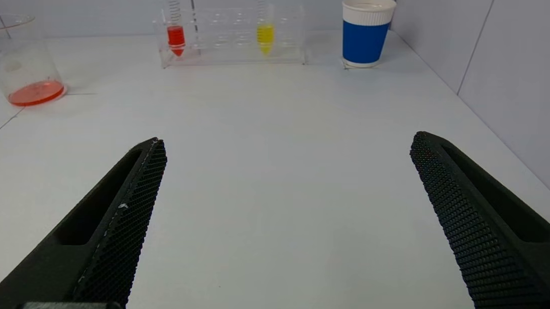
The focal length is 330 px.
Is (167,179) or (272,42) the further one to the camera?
(272,42)

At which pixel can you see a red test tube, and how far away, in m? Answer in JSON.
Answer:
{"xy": [175, 36], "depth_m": 0.525}

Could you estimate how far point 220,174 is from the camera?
1.079 ft

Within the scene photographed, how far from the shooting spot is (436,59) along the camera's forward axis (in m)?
0.512

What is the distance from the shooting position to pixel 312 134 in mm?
384

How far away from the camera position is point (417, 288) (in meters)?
0.233

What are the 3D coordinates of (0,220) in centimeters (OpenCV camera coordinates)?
(-24.4, 5.9, 28.0)

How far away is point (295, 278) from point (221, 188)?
11.5 centimetres

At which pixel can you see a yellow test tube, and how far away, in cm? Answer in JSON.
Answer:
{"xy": [265, 36], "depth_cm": 52.2}

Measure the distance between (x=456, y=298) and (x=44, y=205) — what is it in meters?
0.349

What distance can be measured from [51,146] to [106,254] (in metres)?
0.365

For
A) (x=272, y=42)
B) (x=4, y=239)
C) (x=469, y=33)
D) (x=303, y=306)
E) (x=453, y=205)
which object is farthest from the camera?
(x=272, y=42)

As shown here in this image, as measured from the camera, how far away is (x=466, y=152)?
359mm

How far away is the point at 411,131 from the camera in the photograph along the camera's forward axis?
0.389 meters

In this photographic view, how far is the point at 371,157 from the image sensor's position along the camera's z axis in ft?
1.146

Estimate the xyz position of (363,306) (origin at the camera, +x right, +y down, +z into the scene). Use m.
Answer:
(0.060, 0.103, 0.221)

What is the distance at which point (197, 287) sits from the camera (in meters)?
0.232

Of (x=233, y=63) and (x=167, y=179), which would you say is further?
(x=233, y=63)

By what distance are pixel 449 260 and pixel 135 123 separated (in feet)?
1.196
